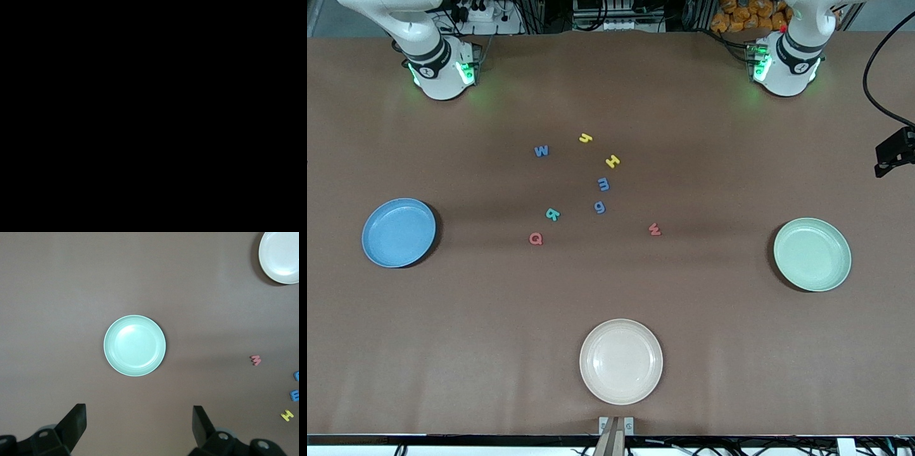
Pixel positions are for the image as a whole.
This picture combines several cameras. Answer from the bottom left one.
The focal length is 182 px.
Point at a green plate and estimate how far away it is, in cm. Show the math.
Position in the image: (134, 345)
Edges: (103, 345), (166, 345)
Size in pixels = 166 − 103 = 63 px
True size ≈ 20.1 cm
Distance = focal length × true size ÷ size in pixels = 182 × 20.1 ÷ 63 = 58.1 cm
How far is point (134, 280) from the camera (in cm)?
57.8
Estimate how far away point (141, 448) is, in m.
0.653
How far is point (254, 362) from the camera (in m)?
0.610
